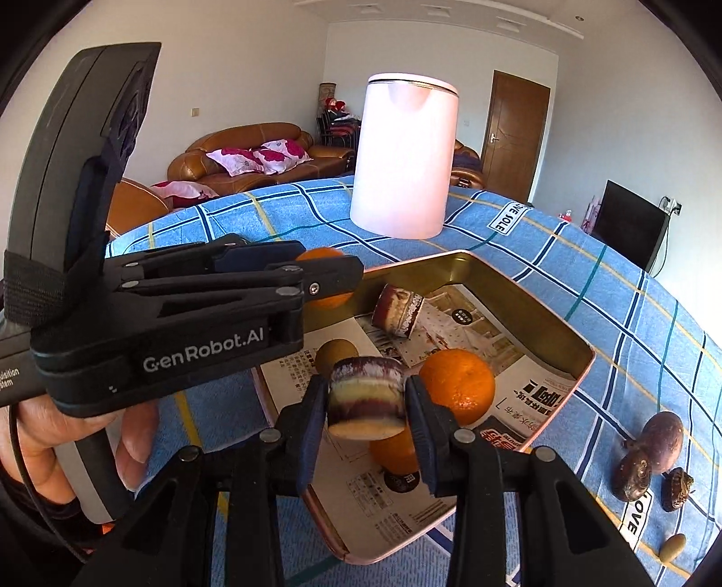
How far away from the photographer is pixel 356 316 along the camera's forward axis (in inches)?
8.58

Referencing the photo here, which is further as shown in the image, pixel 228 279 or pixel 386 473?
pixel 386 473

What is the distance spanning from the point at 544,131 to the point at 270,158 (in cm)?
378.0

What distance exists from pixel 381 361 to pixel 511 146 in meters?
4.467

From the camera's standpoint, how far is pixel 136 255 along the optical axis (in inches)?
4.26

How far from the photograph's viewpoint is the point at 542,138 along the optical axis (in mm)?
2879

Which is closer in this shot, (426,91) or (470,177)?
(426,91)

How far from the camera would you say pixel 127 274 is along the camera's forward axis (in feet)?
0.266

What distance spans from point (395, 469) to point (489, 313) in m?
0.167

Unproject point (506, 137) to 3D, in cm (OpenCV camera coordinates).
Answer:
(207.7, -254.9, 308.6)

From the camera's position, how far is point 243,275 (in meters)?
0.086

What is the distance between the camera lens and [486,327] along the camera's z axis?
0.221 meters

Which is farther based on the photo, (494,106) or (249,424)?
(494,106)

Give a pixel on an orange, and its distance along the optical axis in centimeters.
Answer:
(457,384), 13.7 centimeters

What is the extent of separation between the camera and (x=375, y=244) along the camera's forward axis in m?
0.325

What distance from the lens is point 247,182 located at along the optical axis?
5.631 ft

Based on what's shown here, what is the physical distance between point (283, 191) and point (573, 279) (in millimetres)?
428

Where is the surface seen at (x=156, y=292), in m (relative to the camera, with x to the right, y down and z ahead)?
(-0.066, -0.006, 0.070)
